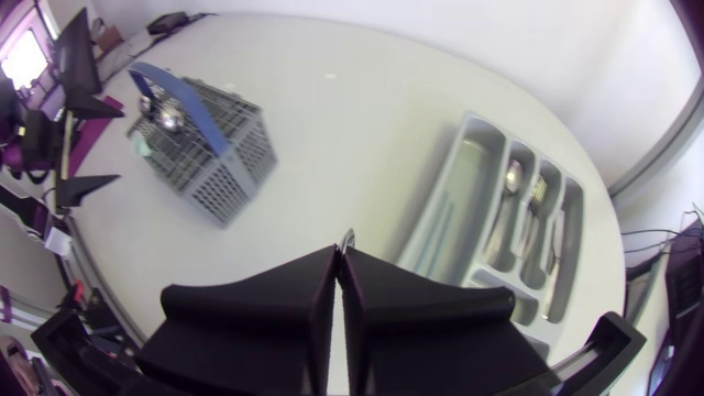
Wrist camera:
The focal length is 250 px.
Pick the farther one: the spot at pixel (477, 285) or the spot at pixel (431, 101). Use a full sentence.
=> Of the spot at pixel (477, 285) and the spot at pixel (431, 101), the more distant from the viewpoint is the spot at pixel (431, 101).
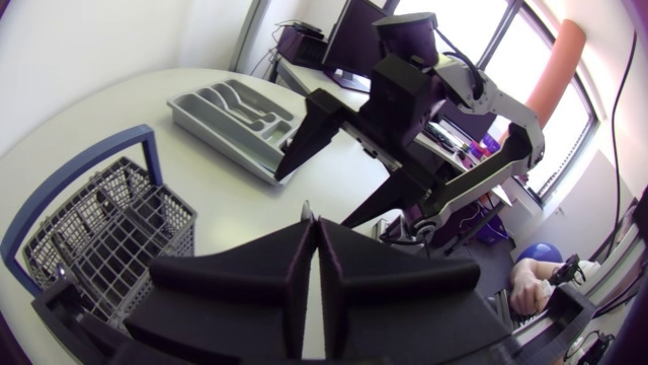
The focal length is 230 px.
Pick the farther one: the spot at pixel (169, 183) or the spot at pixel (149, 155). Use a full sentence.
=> Of the spot at pixel (169, 183) and the spot at pixel (149, 155), the more distant from the viewpoint is the spot at pixel (169, 183).
